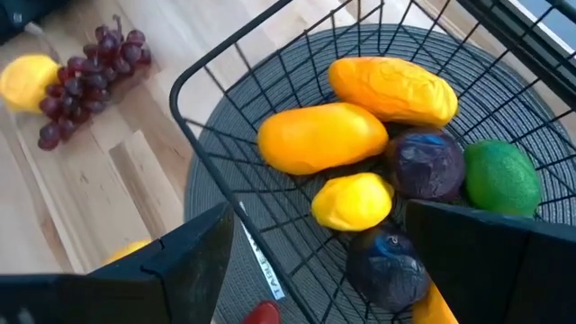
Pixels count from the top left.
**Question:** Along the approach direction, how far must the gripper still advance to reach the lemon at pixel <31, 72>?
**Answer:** Looks like 22.9 centimetres.

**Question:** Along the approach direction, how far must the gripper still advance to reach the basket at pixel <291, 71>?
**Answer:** Looks like 22.4 centimetres.

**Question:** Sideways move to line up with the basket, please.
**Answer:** 1.3 centimetres to the left.

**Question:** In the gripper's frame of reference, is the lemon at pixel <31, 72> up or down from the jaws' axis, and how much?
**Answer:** It's 3.7 centimetres up.

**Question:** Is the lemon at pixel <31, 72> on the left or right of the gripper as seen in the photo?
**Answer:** Left, no doubt.

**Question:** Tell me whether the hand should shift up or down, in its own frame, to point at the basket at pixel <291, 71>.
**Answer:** Shift up.

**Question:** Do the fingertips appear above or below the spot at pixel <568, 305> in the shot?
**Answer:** In the shot, the fingertips are above the spot at pixel <568, 305>.

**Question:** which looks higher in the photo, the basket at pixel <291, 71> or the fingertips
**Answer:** The basket at pixel <291, 71> is higher in the photo.

